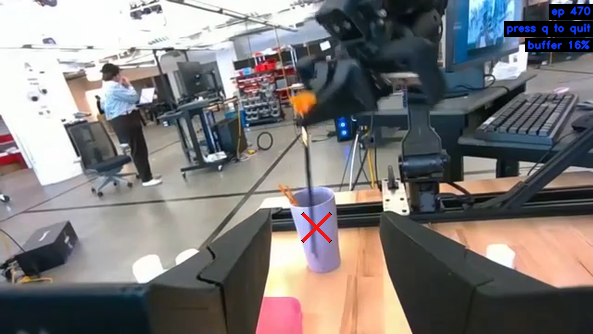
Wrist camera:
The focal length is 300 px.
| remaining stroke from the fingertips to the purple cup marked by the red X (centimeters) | 31.9 |
